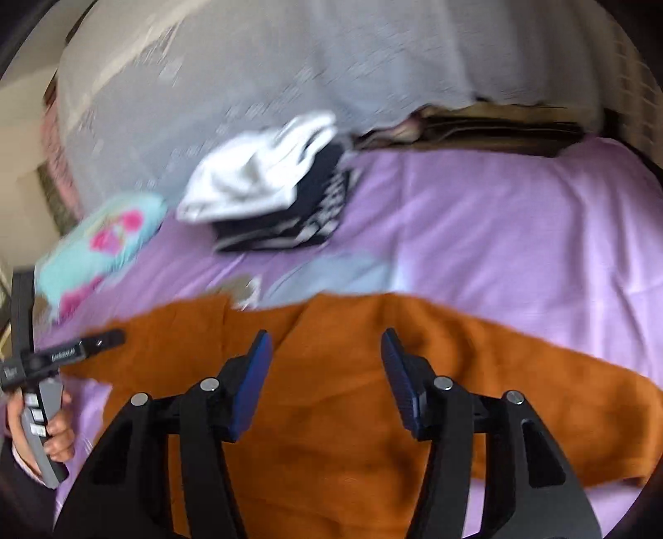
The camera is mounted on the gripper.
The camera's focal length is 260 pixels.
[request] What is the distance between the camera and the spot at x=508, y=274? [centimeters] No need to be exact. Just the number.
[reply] 20
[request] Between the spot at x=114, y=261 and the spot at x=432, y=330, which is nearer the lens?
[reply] spot at x=432, y=330
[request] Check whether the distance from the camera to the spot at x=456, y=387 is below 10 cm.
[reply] yep
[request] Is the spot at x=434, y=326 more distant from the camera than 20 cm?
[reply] nope
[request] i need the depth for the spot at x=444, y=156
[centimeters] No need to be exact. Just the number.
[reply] 38
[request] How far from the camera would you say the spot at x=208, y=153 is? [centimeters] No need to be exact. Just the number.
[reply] 62
